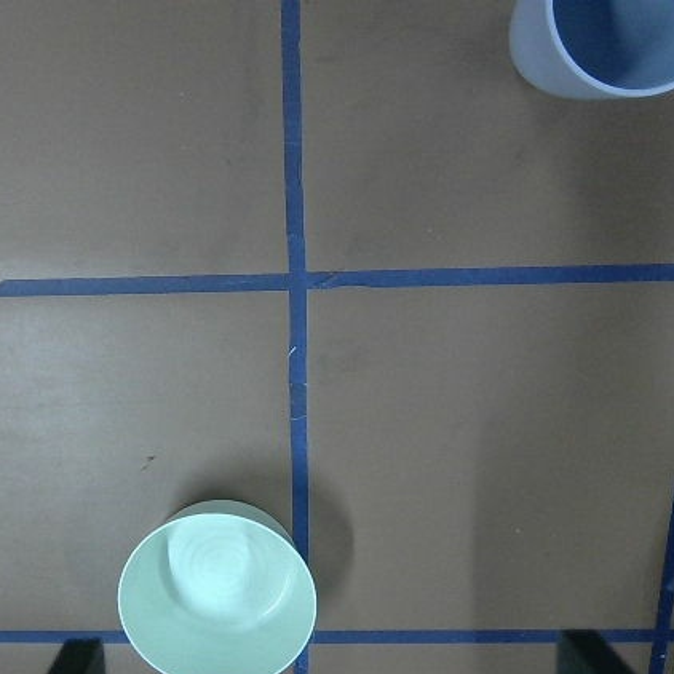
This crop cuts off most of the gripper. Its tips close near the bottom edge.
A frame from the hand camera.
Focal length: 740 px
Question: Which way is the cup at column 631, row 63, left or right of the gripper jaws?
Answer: right

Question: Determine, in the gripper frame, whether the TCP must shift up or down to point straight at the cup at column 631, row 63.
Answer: up

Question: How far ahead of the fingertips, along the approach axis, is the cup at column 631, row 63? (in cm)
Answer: approx. 23.1 centimetres

